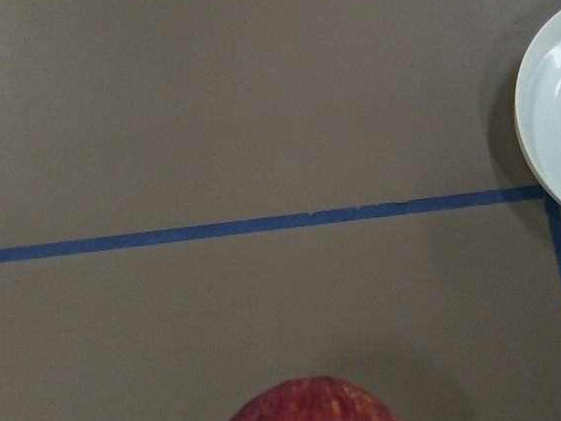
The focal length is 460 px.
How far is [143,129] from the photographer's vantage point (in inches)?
13.58

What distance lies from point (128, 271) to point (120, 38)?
0.181 meters

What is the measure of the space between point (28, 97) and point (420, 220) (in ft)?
1.011

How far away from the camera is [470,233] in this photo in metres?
0.321

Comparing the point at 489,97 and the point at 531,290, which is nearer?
the point at 531,290

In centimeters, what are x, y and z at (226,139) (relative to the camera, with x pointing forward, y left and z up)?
(34.1, 4.0, 5.3)

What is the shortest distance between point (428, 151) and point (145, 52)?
22.7 centimetres

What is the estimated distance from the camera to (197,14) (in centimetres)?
35.9

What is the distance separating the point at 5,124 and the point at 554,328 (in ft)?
1.385

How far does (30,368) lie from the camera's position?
0.319 m

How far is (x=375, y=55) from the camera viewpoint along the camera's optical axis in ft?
1.138

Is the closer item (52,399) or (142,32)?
(52,399)

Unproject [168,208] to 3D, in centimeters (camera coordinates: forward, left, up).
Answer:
(33.4, 8.1, 0.1)

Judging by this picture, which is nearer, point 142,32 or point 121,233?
point 121,233

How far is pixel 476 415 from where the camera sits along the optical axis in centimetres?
30.1

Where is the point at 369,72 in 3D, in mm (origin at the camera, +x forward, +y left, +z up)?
(345, -67, 103)

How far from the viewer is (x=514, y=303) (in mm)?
312

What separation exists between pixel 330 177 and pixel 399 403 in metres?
0.161

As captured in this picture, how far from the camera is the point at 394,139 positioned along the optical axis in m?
0.335

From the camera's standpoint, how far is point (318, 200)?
1.083 ft

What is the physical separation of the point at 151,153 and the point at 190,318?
124mm
